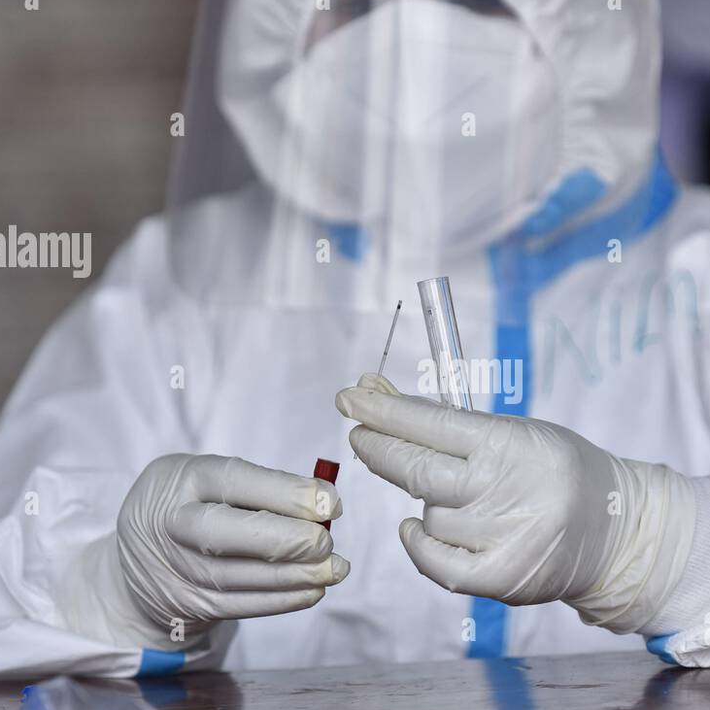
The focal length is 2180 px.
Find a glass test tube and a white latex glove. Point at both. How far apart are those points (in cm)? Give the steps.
Glass test tube: pixel (445, 341), depth ≈ 112.7 cm
White latex glove: pixel (524, 506), depth ≈ 107.7 cm
Difference in the image plane ≈ 9.3 cm
Depth difference = 112.7 - 107.7 = 5.0 cm
Straight-line distance = √(difference in the image plane² + depth difference²) = √(9.3² + 5.0²) = 10.6 cm
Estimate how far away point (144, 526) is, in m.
1.18
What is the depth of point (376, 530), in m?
1.35
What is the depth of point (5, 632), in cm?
120.3
